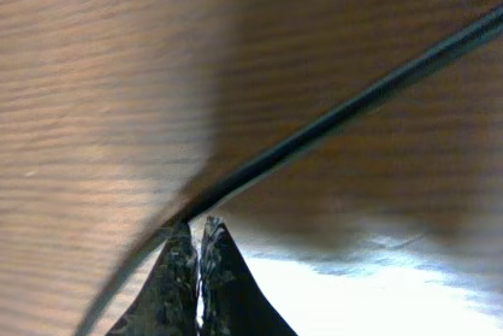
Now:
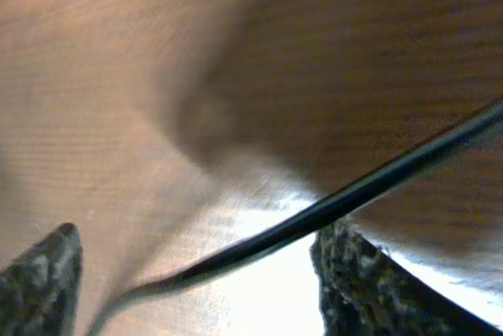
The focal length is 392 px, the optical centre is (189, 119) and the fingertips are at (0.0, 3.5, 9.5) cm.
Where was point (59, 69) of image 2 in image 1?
out of view
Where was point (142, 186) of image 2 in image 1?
[90, 128]
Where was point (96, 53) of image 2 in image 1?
out of view
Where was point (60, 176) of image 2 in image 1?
out of view
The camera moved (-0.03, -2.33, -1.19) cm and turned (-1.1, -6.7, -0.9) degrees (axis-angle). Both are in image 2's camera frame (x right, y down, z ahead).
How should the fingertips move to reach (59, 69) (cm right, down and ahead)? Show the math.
Same point in image 1: out of view, so can't triangulate
Estimated depth ≈ 15.1 cm
Right of the camera = (x − centre x) × depth / focal length = (59 − 189) × 15.1 / 392 = -5.0 cm
Down from the camera = (y − centre y) × depth / focal length = (69 − 119) × 15.1 / 392 = -1.9 cm
From the fingertips = (right, down, depth) − fingertips = (-5.0, -1.9, 15.1) − (0.0, 3.5, 9.5) = (-5.0, -5.4, 5.6) cm
Between the fingers? no
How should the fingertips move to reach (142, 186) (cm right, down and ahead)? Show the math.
Same point in image 1: (90, 128)
Lens distortion: small
Corrected for the turn = (90, 128) rotated by (1.1, 6.7, 0.9) degrees = (138, 119)
Disparity in y = 119 − 186 = -67 px
Pixels from centre = 119 − 119 = 0 px
Depth = (focal length × move down − pixels from centre × move ahead) / disparity = (392 × (-2.33) − 0 × (-1.19)) / (-67) = (-913.36 − 0) / (-67) = -913.36 / (-67) = 13.6 cm
Right of the camera = (x − centre x) × depth / focal length = (142 − 189) × 13.6 / 392 = -1.6 cm
Down from the camera = (y − centre y) × depth / focal length = (186 − 119) × 13.6 / 392 = 2.3 cm
From the fingertips = (right, down, depth) − fingertips = (-1.6, 2.3, 13.6) − (0.0, 3.5, 9.5) = (-1.6, -1.2, 4.1) cm
Between the fingers? no
